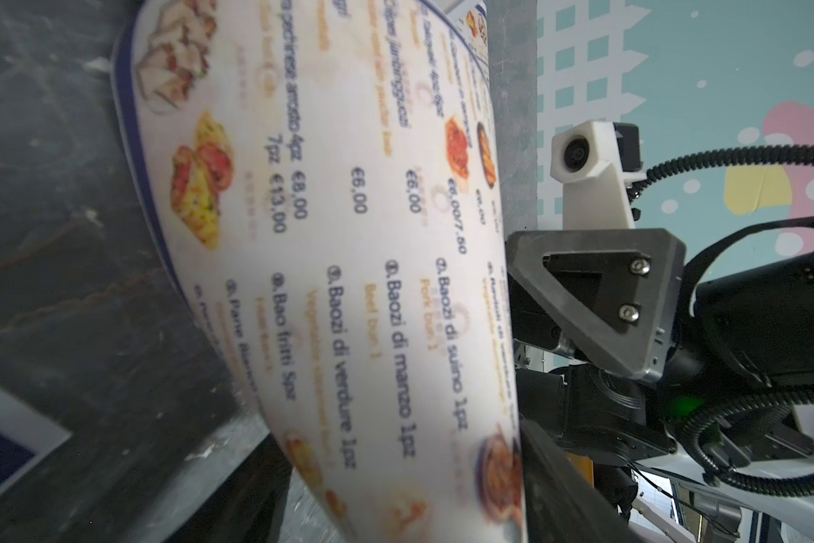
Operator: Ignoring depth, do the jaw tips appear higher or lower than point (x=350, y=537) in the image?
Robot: In the image, the jaw tips appear higher than point (x=350, y=537).
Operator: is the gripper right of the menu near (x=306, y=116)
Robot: yep
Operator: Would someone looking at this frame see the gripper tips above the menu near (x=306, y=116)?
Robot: Nope.
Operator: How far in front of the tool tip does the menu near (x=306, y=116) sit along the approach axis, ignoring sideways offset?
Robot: 0.5 centimetres or so.
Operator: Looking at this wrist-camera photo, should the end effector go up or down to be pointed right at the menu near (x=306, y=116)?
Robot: Go up.
